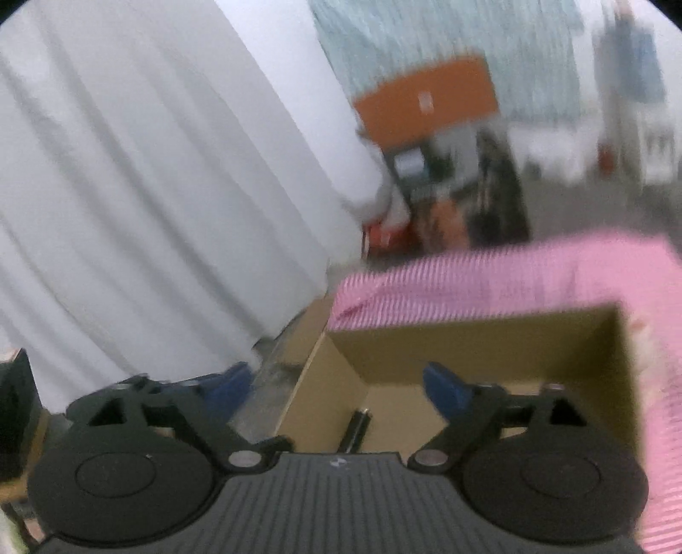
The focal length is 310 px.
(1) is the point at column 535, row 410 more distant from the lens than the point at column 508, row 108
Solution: no
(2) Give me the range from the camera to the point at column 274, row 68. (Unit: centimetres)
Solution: roughly 103.5cm
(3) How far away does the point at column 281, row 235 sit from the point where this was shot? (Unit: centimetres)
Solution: roughly 133.2cm
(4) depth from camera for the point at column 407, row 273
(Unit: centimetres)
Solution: roughly 47.4cm
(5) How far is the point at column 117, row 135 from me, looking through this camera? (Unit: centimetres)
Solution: roughly 79.1cm
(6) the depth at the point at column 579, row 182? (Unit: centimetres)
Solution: roughly 107.6cm
